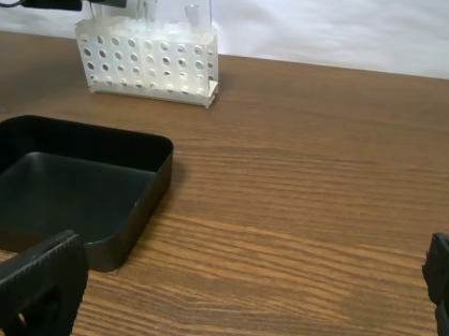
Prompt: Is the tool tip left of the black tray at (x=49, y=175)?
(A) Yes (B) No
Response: (B)

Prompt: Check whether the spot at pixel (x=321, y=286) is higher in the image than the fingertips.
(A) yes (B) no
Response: (B)

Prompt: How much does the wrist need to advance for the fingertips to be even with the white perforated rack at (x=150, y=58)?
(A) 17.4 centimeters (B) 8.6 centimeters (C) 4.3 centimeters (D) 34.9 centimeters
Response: (D)

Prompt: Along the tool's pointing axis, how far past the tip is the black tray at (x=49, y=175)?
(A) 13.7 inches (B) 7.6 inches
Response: (B)

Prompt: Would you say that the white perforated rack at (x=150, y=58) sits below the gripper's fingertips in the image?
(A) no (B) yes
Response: (A)

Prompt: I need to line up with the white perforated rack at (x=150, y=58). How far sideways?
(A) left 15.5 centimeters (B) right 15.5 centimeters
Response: (A)

